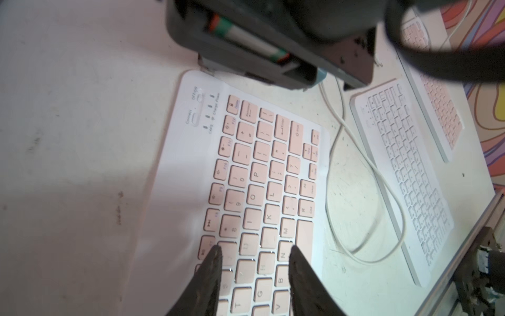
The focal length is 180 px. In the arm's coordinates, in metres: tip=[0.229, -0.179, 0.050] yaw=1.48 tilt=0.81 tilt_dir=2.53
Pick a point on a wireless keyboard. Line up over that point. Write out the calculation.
Wireless keyboard: at (430, 89)
Going straight down, the gripper lands at: (229, 240)
Gap right in the picture ≈ 0.386 m
Gap up in the picture ≈ 0.214 m
Picture right, in the arm's axes = (cos(yaw), sin(yaw)) = (cos(1.48), sin(1.48)) = (0.091, 0.996)
Picture up, in the arm's axes = (-sin(yaw), cos(yaw)) = (-0.996, 0.091)
Move = gap right * picture right + gap up * picture up = 0.386 * (0.091, 0.996) + 0.214 * (-0.996, 0.091) = (-0.178, 0.404) m
Goal = tip + move = (0.229, -0.179) + (-0.178, 0.404) = (0.051, 0.225) m
Length of the move = sqrt((-0.178)^2 + 0.404^2) = 0.441 m
Lined up before moving (within 0.02 m)? 0.441 >= 0.02, so no
